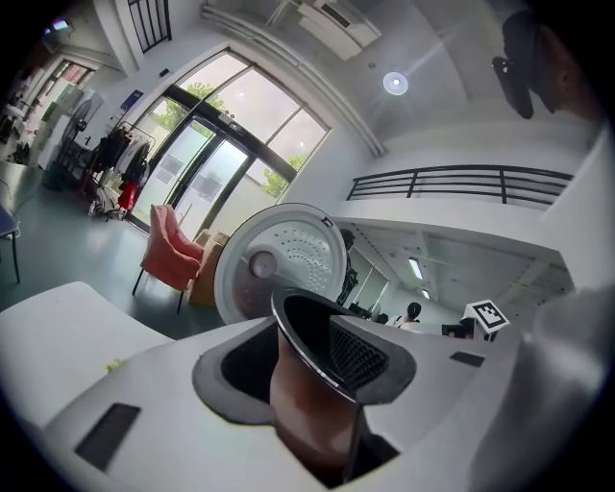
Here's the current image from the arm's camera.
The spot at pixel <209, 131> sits 83.4 inches from the camera.
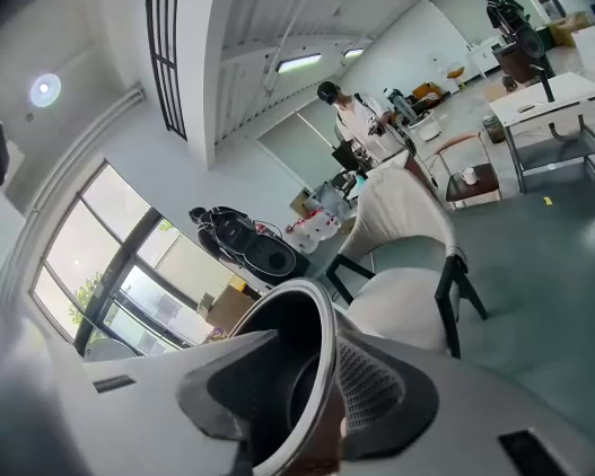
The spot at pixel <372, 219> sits 26.2 inches from the camera.
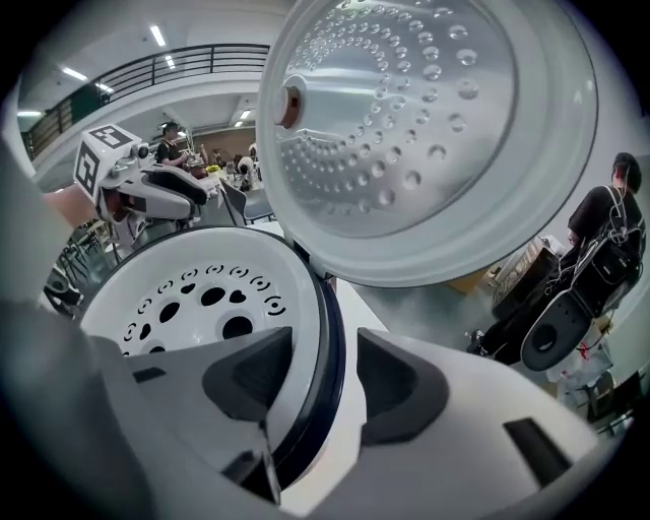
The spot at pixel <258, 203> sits 65.1 inches from the camera.
